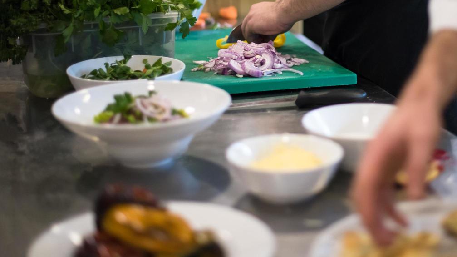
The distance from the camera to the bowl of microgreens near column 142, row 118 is 4.3ft.
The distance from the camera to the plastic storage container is 5.3ft.
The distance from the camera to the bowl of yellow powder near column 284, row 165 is 4.1ft.
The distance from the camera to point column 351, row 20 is 6.1ft.
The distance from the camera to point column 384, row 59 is 6.0ft.
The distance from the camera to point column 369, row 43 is 6.0ft.
